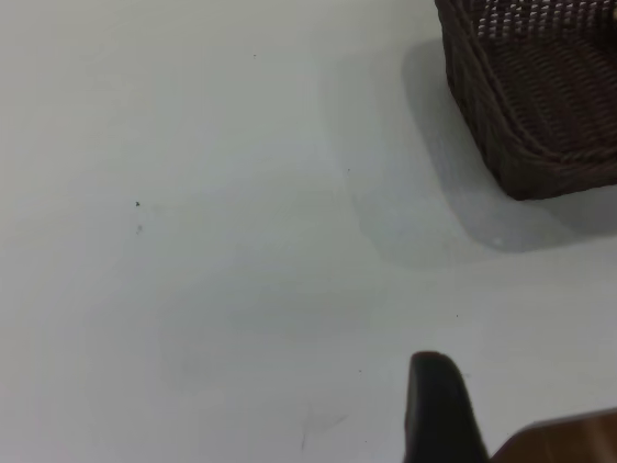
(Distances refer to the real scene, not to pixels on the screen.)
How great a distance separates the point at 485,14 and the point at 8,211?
387 mm

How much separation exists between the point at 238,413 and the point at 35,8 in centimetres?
40.3

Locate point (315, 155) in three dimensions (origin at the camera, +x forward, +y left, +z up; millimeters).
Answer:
(515, -5, 58)

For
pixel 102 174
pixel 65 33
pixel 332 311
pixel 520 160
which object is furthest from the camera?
pixel 65 33

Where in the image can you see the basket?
(538,108)

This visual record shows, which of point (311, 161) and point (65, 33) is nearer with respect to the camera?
point (311, 161)

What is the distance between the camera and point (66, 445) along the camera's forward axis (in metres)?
0.423

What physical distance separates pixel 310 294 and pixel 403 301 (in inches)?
2.52

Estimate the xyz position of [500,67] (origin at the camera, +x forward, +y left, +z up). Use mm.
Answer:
(534, -150, 129)

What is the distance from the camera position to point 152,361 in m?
0.446

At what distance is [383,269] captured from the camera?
1.543 feet

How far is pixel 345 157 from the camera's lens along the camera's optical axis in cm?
51.4

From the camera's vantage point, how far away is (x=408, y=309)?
17.95 inches

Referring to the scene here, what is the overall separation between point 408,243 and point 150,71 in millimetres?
257

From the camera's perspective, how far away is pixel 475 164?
1.661ft

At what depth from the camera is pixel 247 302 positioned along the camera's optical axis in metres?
0.463

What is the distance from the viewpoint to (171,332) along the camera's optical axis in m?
0.455

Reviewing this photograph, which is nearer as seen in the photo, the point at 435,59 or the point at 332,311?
the point at 332,311
